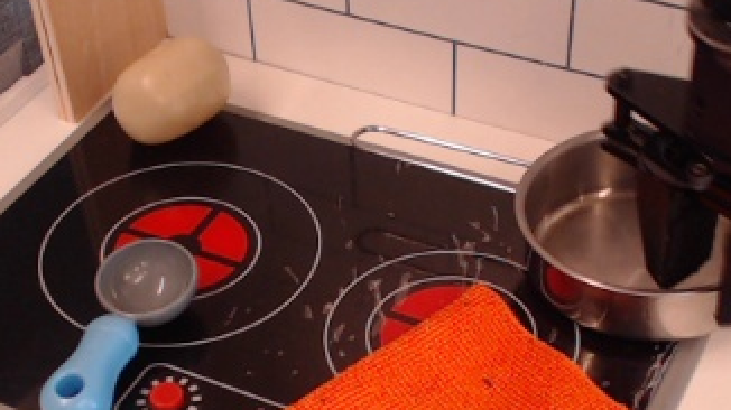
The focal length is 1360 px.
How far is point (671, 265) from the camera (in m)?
0.464
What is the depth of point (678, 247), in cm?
46.0
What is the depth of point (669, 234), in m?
0.450
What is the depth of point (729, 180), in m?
0.434
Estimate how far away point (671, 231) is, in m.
0.450
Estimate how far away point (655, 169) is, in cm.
43.7
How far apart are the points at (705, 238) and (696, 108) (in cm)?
7.1
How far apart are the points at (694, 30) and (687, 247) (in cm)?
9.8
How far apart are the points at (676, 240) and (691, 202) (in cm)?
1.4
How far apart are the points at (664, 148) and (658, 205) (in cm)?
1.8
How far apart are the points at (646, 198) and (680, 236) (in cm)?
2.0
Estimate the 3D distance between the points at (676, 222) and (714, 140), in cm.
4.2
